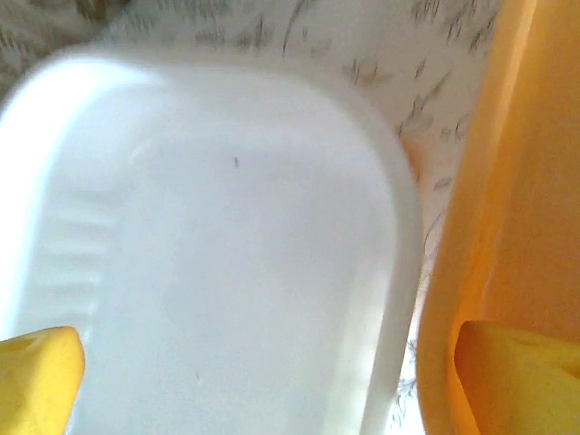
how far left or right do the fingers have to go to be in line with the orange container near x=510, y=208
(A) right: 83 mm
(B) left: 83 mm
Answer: A
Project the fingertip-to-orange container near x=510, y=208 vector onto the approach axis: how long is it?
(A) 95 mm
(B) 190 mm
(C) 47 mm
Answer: C
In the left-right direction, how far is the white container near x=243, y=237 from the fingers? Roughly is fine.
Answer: Left: 10 mm
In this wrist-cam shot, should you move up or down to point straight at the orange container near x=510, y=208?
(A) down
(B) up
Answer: B
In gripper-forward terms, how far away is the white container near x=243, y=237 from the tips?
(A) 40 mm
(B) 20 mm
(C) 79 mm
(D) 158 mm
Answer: C
